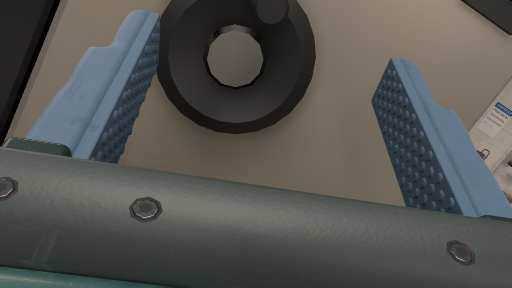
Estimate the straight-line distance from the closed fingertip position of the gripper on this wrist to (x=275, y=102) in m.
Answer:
0.081

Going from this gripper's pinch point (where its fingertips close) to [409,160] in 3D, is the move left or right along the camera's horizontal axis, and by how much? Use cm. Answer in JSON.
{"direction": "right", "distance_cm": 3.9}

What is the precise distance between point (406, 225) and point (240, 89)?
0.173 metres

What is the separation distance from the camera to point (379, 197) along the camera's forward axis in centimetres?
29.5

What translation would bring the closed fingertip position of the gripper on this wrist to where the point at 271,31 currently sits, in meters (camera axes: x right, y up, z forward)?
(0.002, 0.030, 0.070)

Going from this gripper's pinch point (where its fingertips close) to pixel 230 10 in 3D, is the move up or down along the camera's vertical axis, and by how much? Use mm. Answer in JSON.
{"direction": "up", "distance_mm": 40}

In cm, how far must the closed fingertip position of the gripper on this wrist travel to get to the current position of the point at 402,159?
5.8

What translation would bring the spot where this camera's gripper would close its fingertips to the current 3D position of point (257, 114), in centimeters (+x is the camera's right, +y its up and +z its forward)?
(-0.5, -1.4, 8.3)

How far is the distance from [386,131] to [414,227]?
0.077 m

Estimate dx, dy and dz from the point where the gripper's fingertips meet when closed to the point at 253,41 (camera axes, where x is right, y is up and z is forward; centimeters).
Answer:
(-0.8, 2.4, 6.8)

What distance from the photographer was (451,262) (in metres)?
0.064

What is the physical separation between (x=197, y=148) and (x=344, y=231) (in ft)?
0.716

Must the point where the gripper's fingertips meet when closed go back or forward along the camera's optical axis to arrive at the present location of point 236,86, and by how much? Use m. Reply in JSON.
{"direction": "forward", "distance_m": 0.076}

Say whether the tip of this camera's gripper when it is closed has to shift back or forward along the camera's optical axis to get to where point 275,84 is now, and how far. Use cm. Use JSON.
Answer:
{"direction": "forward", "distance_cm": 7.9}

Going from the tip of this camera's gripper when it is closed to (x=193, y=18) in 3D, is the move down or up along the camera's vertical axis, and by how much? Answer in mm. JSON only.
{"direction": "up", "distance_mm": 35}

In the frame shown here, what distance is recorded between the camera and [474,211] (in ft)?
0.306

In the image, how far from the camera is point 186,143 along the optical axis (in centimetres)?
27.4

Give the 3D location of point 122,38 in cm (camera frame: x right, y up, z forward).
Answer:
(-4.0, 3.1, 12.1)

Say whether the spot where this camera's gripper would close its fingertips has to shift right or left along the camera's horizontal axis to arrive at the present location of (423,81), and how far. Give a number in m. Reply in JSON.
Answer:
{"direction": "right", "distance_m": 0.050}

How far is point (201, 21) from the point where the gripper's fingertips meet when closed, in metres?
0.082
